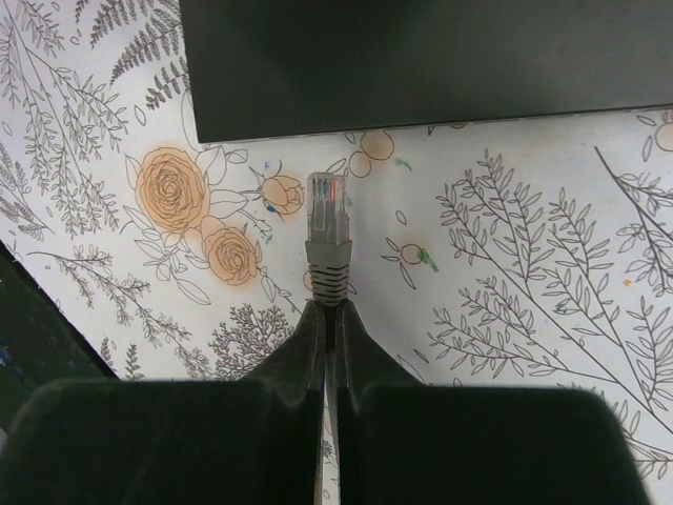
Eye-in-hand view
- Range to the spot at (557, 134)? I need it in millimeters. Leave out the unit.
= 132
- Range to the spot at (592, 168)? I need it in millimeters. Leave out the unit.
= 131
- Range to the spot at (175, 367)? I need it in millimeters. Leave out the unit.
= 217
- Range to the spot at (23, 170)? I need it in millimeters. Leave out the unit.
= 218
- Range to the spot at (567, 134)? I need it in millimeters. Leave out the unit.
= 131
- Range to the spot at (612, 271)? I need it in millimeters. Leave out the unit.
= 136
